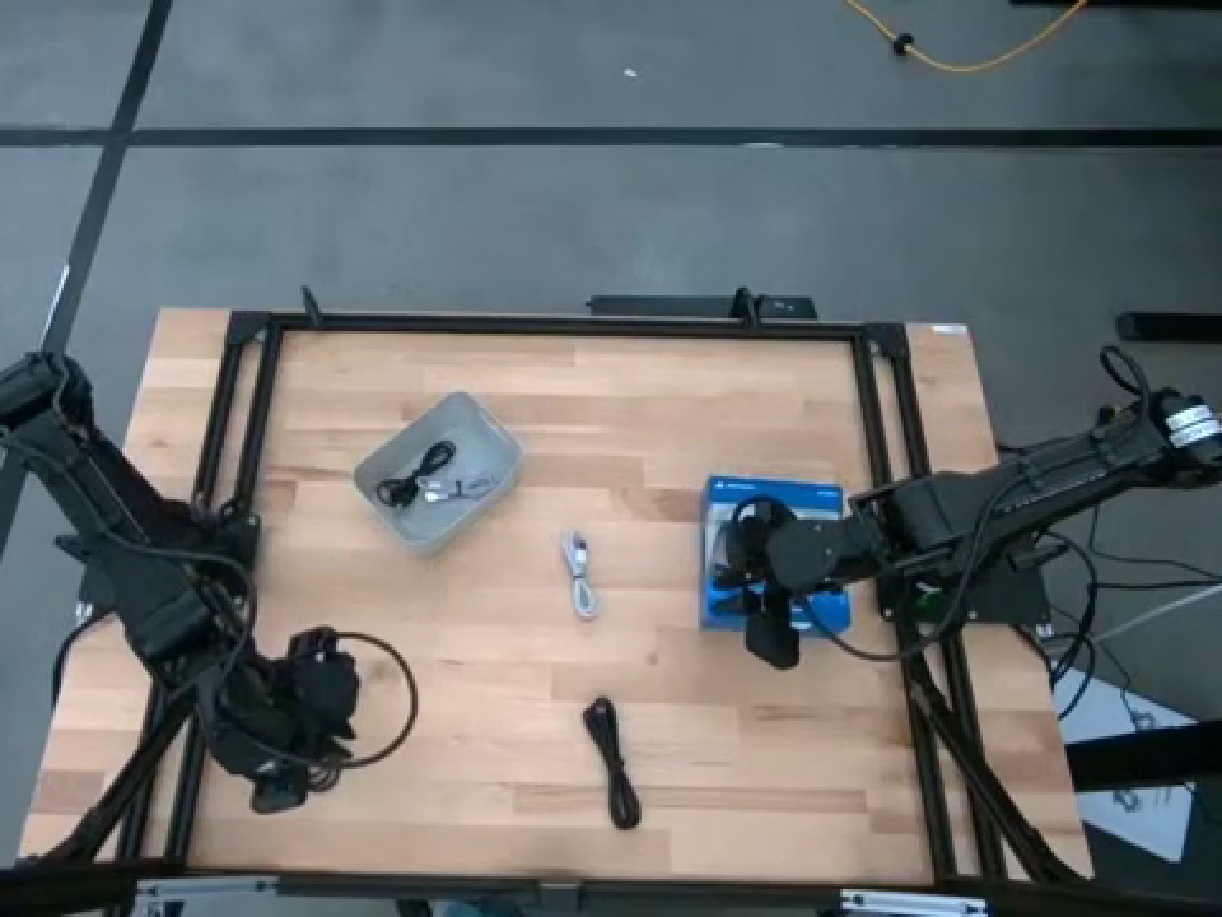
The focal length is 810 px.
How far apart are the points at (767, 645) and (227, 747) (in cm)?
49.0
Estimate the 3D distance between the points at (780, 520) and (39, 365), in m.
0.732
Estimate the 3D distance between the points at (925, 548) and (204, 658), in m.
0.625
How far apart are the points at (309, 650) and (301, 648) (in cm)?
1.3
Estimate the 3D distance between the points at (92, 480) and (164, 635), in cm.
14.2
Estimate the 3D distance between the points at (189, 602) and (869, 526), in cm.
59.6
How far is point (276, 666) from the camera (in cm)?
75.6
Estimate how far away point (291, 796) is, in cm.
71.3
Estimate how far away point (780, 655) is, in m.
0.793
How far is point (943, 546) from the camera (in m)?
0.717
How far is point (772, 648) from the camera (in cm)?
78.7
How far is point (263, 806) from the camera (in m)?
0.719
